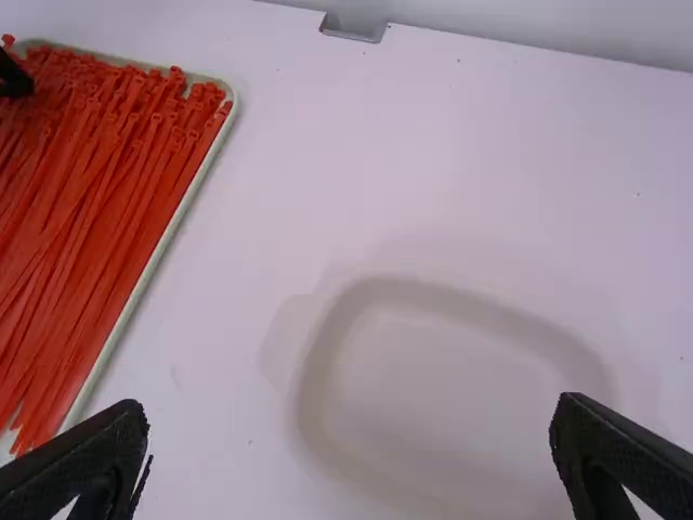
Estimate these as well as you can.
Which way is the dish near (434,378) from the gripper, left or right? Right
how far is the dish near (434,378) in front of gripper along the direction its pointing About 6.2 in
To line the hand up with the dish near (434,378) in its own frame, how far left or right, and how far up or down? 2.3 in right / 4.8 in down
